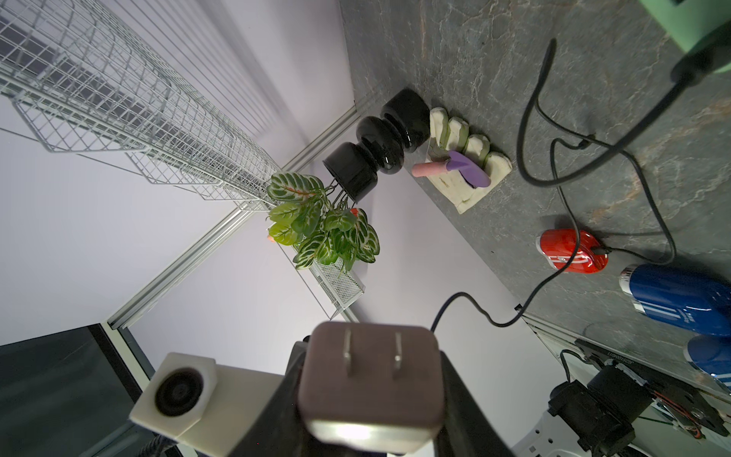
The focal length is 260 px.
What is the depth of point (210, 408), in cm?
13.7
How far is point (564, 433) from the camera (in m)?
0.40
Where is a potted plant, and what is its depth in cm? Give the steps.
Position in the image: (300, 192)
Endpoints: (270, 219), (368, 223)
Apparent span = √((368 − 270)² + (223 − 219)²) = 98 px
True span ≈ 14.4 cm
Depth = focal length × true span ÷ apparent span = 260 × 14.4 ÷ 98 = 38.2 cm
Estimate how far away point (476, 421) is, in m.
0.06
